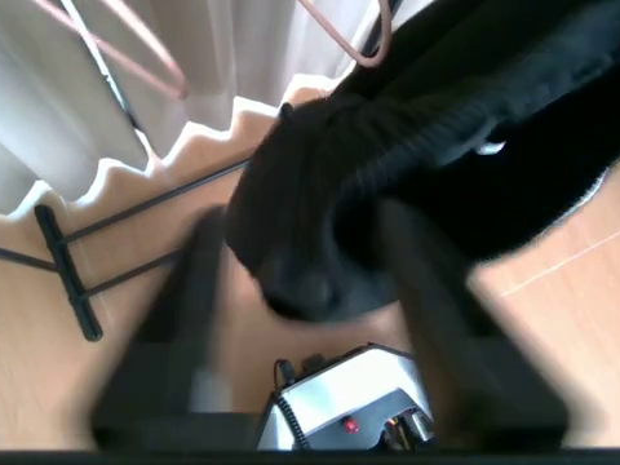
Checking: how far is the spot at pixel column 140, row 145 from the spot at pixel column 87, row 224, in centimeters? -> Around 29.5 centimeters.
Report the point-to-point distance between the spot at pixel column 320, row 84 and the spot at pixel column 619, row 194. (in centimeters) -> Best guess: 101.4 centimeters.
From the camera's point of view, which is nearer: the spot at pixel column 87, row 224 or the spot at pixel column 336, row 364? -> The spot at pixel column 336, row 364 is in front.
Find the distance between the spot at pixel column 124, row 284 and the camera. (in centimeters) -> Looks like 111.4 centimeters.
